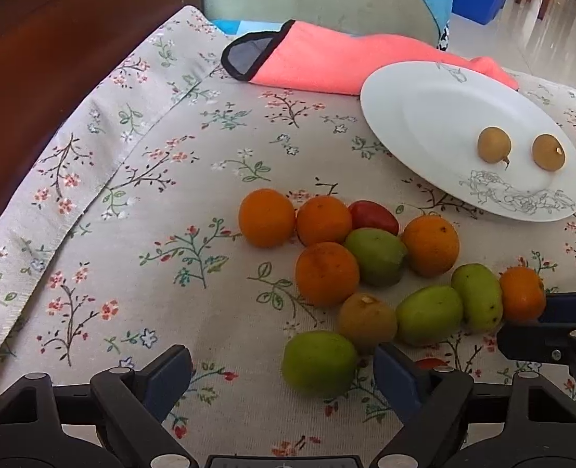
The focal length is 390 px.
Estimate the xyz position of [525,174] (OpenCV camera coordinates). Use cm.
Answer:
(18.6, -4.9, 26.2)

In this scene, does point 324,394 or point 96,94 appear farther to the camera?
point 96,94

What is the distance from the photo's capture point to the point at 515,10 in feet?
5.956

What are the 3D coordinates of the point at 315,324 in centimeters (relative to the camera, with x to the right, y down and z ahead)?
(1.4, 4.5, 18.8)

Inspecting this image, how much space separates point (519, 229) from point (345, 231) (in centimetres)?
13.0

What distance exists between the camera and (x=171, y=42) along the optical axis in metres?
0.338

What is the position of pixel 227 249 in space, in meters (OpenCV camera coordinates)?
(-0.033, 0.009, 0.213)

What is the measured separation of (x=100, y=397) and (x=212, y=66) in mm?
355

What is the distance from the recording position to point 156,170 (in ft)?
0.837

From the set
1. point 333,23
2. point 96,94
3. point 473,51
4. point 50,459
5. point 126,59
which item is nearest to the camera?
point 50,459

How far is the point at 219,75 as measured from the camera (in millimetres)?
351

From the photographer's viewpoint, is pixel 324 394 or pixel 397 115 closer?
pixel 324 394

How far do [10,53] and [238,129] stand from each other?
0.583ft

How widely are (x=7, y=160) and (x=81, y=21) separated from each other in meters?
0.124

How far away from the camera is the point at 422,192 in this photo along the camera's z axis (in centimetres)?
24.7

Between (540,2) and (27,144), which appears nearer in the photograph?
(27,144)

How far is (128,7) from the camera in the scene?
29.3cm

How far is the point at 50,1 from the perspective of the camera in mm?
199

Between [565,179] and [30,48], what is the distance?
0.411m

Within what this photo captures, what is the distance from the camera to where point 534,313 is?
170 millimetres

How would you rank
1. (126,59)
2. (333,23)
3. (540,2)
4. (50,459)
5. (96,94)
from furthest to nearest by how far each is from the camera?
(540,2), (333,23), (126,59), (96,94), (50,459)

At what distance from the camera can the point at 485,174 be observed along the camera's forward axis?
256mm

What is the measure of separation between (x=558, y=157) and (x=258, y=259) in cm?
24.6
